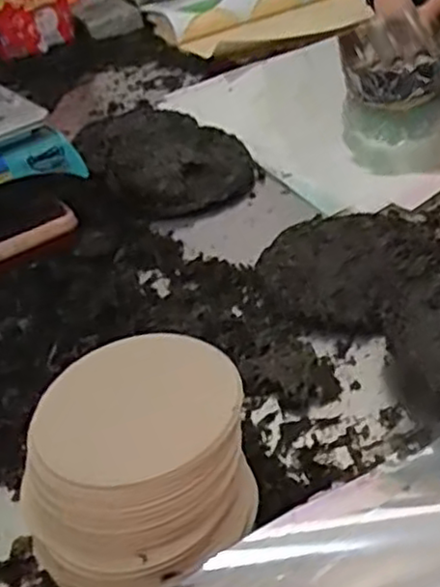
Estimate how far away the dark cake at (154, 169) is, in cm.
103.9
